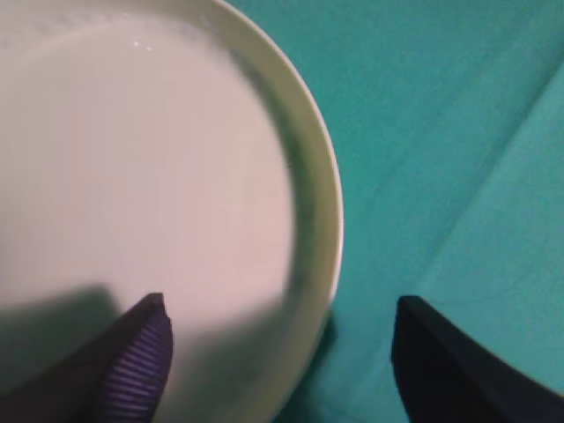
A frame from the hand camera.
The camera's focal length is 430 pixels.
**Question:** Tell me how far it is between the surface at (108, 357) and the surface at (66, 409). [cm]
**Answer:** They're about 1.6 cm apart.

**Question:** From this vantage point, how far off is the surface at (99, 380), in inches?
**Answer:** About 3.0 in.

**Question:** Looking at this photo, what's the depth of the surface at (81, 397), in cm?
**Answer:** It's 7.2 cm away.

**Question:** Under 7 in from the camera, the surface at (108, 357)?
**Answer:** Yes.

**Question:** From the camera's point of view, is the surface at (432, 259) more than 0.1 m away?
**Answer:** Yes.

